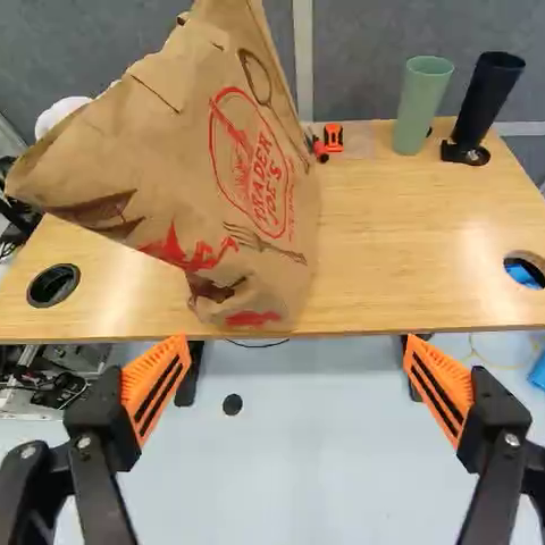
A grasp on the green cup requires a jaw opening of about 8 centimeters.
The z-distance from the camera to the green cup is 51 centimeters.
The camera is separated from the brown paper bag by 22 centimeters.
